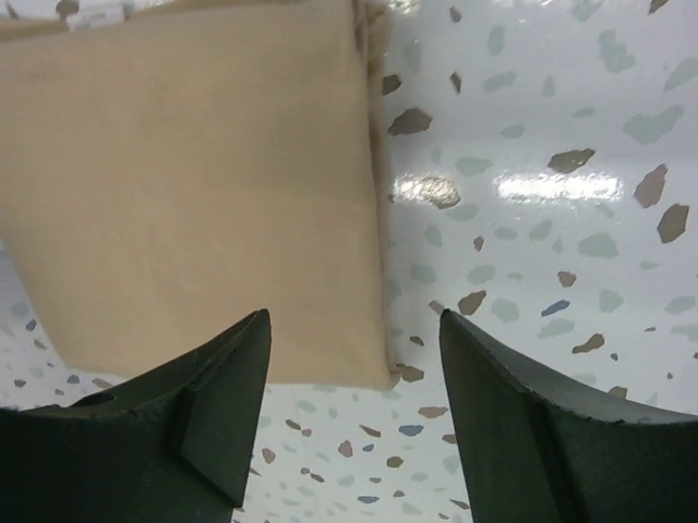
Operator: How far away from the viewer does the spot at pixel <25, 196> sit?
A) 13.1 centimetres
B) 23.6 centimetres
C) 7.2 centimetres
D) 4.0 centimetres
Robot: B
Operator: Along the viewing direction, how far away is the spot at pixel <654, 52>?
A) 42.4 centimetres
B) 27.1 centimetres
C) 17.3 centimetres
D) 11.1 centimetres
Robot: C
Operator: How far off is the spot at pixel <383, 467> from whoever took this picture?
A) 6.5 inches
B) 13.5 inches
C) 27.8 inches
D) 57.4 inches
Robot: B
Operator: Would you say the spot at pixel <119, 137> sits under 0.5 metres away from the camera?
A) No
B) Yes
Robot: B
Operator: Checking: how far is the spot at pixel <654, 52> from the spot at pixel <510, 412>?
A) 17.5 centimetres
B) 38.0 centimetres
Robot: A
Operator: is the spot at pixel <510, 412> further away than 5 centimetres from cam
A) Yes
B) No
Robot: A
